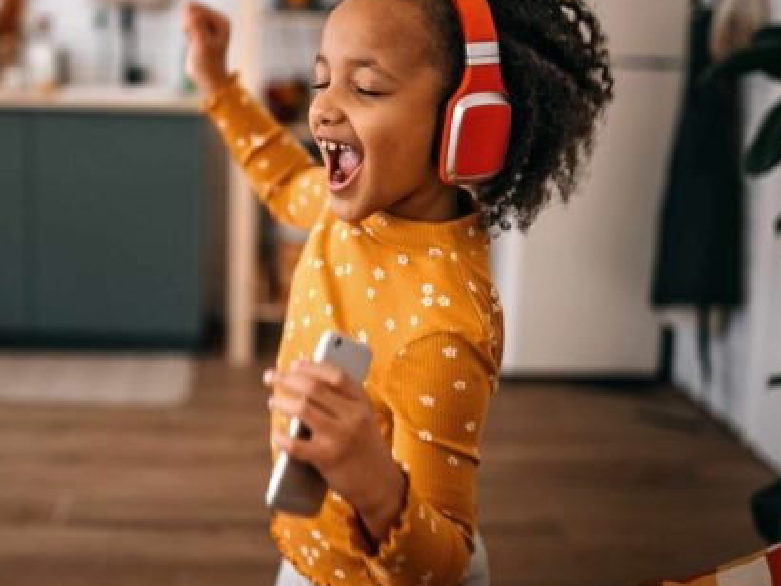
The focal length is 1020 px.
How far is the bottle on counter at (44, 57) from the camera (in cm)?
385.7
